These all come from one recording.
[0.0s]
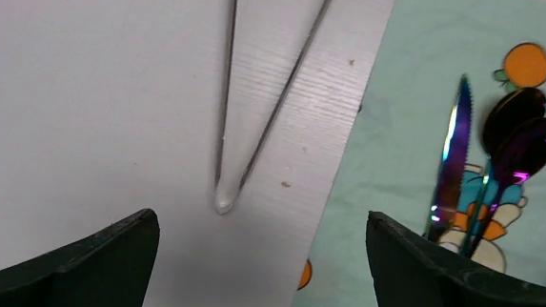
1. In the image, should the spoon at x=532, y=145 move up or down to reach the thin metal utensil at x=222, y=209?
down
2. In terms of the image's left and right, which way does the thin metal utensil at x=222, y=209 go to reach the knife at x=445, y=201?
right
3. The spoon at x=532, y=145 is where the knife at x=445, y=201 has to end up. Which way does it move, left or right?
right
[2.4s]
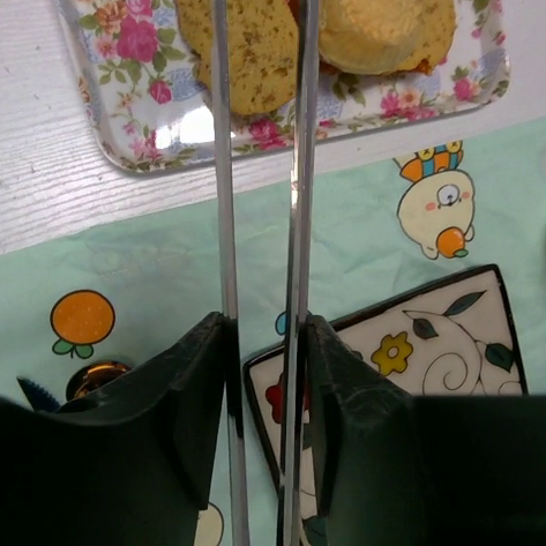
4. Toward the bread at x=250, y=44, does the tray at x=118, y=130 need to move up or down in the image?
up
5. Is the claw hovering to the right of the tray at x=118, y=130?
yes
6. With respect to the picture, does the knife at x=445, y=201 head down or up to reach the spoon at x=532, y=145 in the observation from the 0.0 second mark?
up
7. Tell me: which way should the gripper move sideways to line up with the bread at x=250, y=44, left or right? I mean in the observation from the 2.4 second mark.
left
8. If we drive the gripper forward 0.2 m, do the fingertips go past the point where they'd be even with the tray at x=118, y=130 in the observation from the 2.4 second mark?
yes
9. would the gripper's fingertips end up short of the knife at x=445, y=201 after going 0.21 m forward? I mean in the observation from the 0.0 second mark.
no
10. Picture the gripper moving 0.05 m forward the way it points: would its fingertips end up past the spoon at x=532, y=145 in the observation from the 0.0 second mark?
no
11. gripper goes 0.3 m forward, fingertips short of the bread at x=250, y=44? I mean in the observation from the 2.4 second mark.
no
